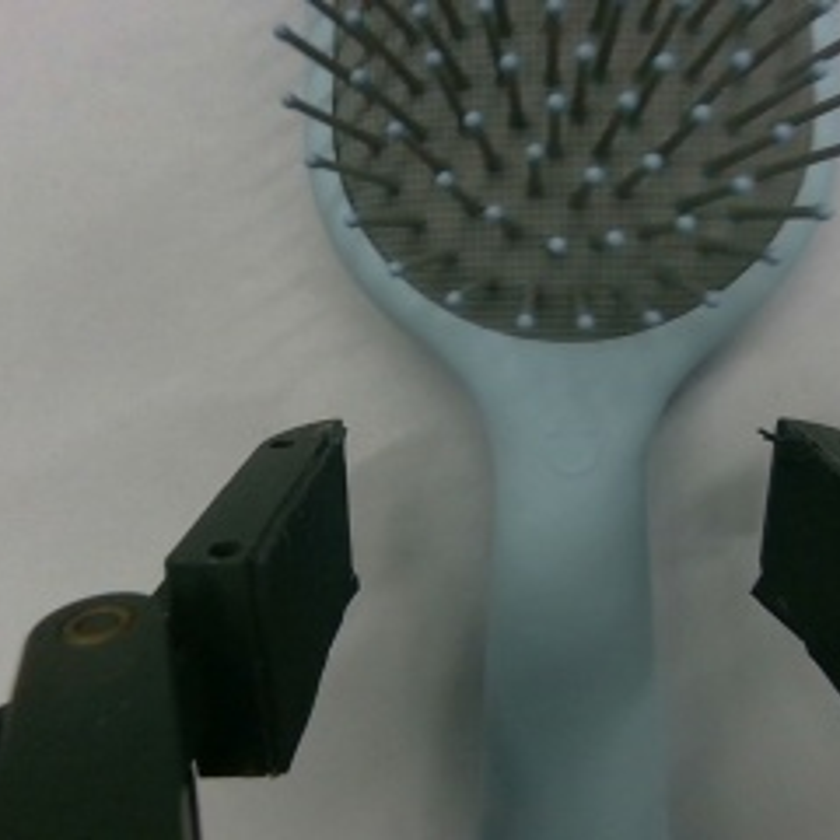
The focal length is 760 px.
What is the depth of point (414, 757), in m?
0.122
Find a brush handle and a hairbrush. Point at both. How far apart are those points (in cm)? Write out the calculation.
Brush handle: at (575, 750), depth ≈ 8.8 cm
Hairbrush: at (572, 152), depth ≈ 8.7 cm
Offset in the image plane ≈ 6.9 cm
Depth offset = 8.8 - 8.7 = 0.1 cm
Straight-line distance = √(offset in the image plane² + depth offset²) = √(6.9² + 0.1²) = 6.9 cm
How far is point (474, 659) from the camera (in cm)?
12.3
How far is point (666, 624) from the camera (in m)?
0.119
